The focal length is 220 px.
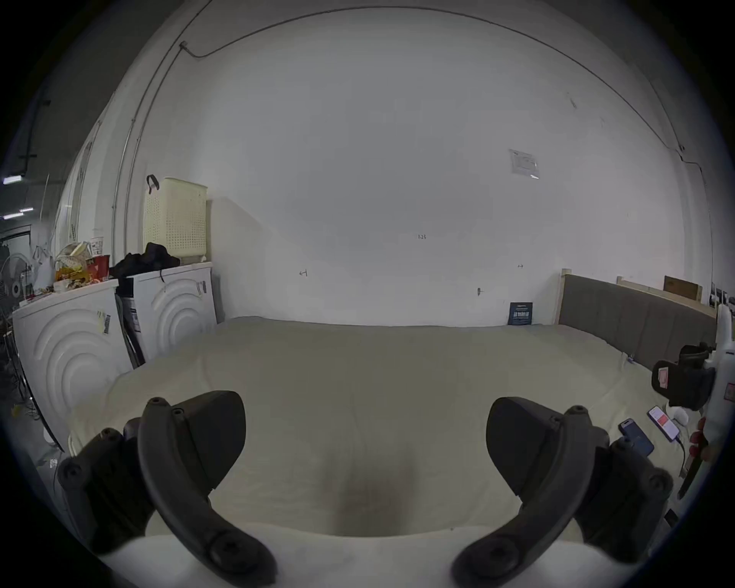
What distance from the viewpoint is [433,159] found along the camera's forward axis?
97.9 cm

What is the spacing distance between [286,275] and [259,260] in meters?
0.202

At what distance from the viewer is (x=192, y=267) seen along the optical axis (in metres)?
0.922

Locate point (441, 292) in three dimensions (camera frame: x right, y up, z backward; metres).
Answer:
(0.391, 0.012, -1.114)

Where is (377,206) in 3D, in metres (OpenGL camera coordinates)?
(0.049, 0.458, -1.060)

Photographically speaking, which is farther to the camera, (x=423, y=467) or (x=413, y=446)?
(x=413, y=446)

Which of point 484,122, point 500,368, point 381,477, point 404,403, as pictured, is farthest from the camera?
point 484,122

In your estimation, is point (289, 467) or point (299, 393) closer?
point (289, 467)

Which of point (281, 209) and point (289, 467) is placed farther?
point (281, 209)

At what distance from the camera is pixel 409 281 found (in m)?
1.119

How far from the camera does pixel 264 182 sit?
3.528ft

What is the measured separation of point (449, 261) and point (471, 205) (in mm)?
331

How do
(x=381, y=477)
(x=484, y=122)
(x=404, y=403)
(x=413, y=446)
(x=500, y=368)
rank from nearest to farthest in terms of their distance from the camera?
(x=381, y=477) → (x=413, y=446) → (x=404, y=403) → (x=500, y=368) → (x=484, y=122)

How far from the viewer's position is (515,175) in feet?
3.078

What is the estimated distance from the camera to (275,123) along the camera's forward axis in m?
0.987

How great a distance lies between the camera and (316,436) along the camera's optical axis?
0.384 metres

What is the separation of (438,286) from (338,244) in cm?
57.2

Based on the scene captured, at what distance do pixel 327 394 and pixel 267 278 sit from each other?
89.4cm

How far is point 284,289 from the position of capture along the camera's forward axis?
3.905 ft

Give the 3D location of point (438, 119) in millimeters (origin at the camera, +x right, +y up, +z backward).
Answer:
(395, 989, -917)

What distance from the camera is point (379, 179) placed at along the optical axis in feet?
3.376

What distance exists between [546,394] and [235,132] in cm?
204.7

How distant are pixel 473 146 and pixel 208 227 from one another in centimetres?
171.5
